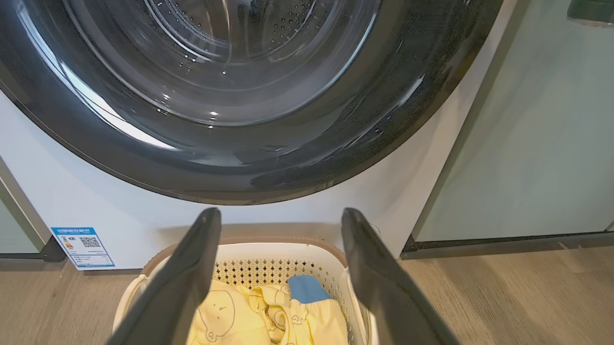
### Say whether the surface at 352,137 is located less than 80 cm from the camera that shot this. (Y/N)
Y.

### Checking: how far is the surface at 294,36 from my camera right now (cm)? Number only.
32.7

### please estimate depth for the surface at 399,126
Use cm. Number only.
34.0

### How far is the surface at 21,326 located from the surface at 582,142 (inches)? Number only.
37.0

